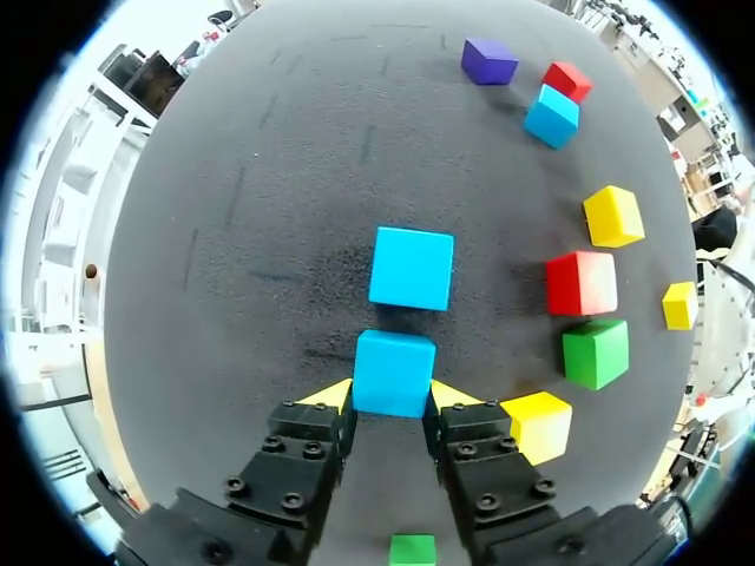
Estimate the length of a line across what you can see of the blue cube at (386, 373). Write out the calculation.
Actual span ≈ 3.0 cm
Endpoints: (354, 369), (430, 379)
Span in pixels = √((430 - 354)² + (379 - 369)²) = 77 px
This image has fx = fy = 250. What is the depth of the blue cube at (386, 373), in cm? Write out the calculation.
Depth = focal length × actual span / span in pixels = 250 × 3.0 / 77 = 9.7 cm
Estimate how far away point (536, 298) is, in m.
0.122
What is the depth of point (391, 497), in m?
0.117
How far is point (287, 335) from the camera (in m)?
0.127
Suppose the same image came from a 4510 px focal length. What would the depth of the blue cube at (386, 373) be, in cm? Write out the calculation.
Depth = focal length × actual span / span in pixels = 4510 × 3.0 / 77 = 175.7 cm
